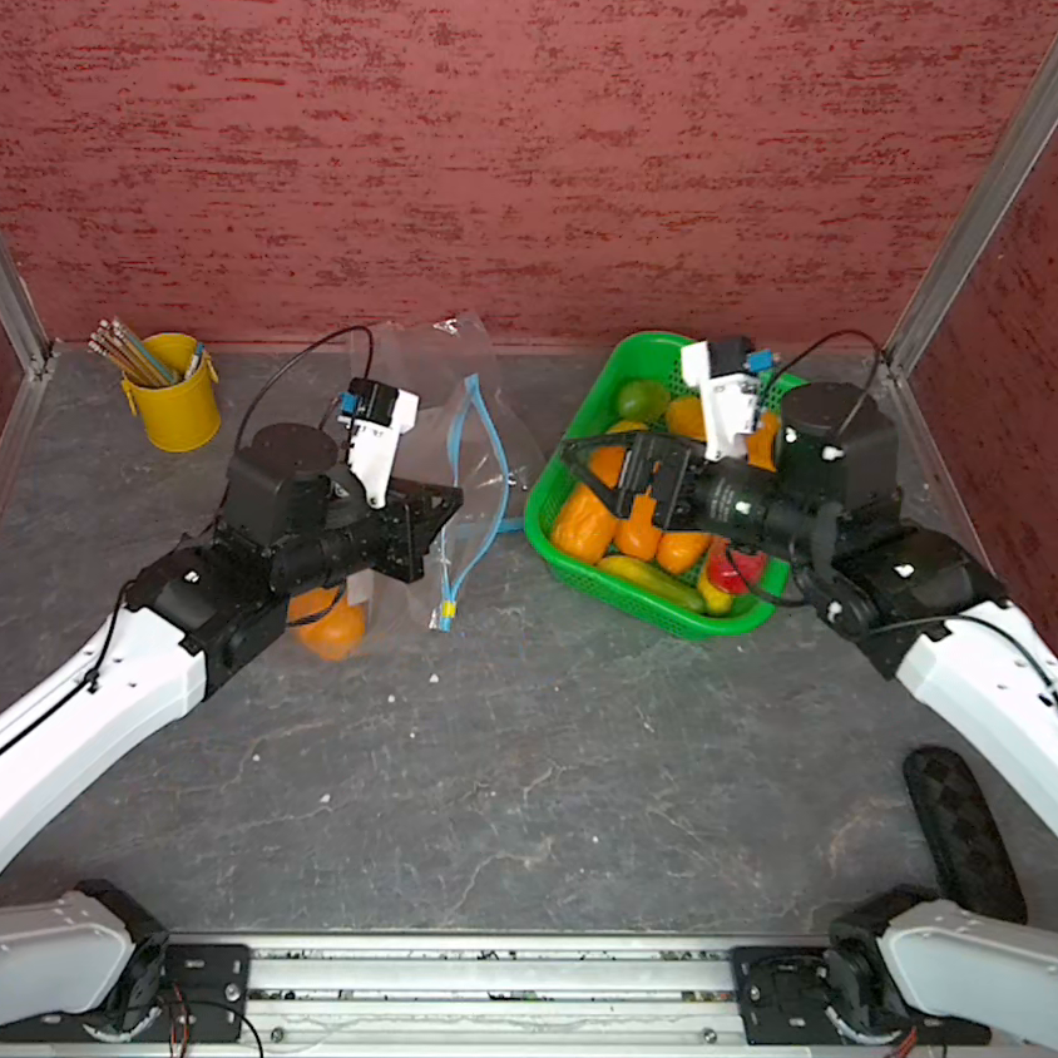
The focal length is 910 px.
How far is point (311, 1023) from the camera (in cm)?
74.6
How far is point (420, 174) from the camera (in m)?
1.044
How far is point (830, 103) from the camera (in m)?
0.975
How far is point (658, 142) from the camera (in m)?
1.010
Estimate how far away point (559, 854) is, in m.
0.828
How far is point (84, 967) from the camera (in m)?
0.604
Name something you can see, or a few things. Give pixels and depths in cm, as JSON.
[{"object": "sticks in yellow cup", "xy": [109, 337], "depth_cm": 99.8}]
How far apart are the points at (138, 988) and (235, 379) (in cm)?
72.9
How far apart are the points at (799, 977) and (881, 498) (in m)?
0.459
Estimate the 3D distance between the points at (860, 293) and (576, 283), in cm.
37.8
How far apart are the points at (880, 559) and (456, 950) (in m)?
0.511
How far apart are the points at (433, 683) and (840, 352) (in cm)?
74.0
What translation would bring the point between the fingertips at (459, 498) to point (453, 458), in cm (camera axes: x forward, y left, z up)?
0.9, 0.5, 3.3
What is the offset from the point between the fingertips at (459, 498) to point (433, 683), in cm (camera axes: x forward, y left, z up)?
17.6, 2.1, -20.3
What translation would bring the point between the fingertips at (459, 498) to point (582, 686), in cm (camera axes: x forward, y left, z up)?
17.8, -13.3, -20.6
